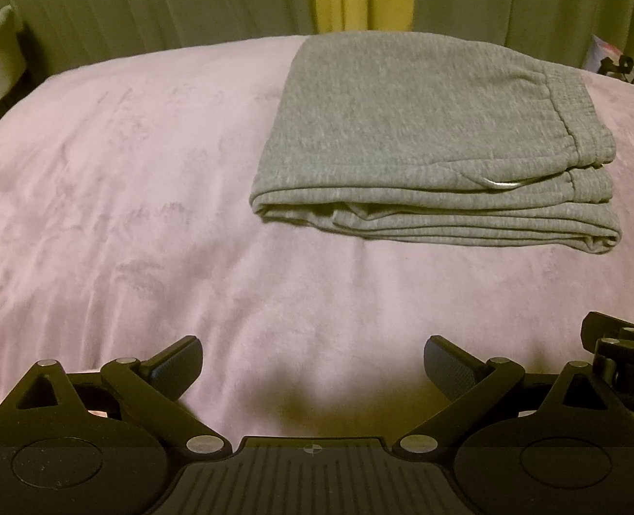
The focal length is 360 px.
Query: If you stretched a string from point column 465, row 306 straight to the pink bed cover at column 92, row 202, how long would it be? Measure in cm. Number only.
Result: 40.2
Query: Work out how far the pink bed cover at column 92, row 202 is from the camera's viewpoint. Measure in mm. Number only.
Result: 350
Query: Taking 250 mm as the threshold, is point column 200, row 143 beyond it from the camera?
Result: Yes.
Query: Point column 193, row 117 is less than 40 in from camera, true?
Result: Yes.
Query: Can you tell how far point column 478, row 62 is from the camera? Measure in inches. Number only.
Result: 13.1
